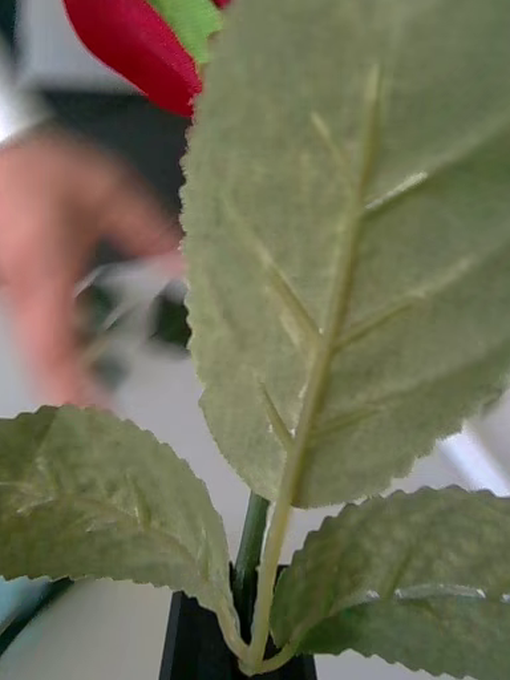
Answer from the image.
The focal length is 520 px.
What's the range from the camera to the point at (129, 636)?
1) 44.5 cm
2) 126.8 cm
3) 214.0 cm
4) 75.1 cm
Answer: 1)
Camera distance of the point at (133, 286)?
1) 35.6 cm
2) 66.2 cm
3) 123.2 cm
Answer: 2)
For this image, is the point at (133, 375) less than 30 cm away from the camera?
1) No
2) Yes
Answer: 1)
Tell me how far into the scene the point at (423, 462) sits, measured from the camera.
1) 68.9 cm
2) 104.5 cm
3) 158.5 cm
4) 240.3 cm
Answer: 1)
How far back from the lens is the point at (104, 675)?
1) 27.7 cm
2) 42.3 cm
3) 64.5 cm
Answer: 2)
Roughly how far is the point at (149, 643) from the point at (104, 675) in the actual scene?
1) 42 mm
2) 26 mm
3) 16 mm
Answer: 1)
